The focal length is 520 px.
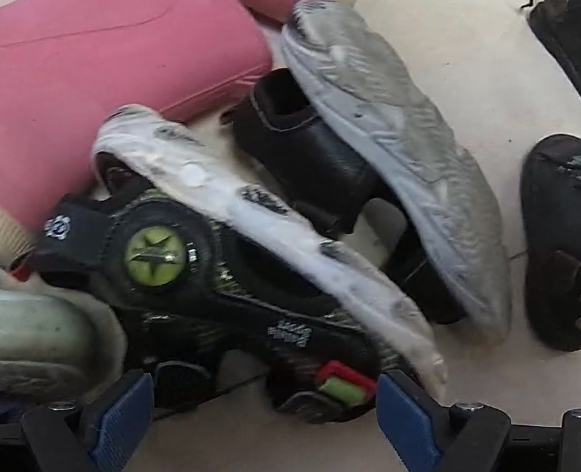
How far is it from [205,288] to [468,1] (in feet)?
1.334

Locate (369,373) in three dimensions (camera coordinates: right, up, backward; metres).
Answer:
(0.030, -0.051, -0.189)

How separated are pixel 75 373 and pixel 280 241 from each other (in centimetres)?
9.8

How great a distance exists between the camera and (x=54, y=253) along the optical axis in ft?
0.624

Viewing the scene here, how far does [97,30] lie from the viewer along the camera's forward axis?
0.814 feet

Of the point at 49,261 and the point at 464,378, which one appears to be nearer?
the point at 49,261

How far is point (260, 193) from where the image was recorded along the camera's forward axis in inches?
8.05

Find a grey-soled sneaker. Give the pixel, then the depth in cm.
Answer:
(402, 151), 23.2 cm

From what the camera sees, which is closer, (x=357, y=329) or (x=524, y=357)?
(x=357, y=329)

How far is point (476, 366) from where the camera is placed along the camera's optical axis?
29.0cm

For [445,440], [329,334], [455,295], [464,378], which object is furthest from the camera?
[464,378]

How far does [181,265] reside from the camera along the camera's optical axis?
0.615 ft

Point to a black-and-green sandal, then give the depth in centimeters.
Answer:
(213, 283), 19.0 centimeters

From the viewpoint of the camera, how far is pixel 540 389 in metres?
0.293

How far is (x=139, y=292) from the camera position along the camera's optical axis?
185 mm

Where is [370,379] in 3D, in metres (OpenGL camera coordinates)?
(0.030, -0.053, -0.189)

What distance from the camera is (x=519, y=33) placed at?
1.460 ft

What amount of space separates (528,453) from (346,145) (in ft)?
0.580

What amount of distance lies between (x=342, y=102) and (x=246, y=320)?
106 millimetres
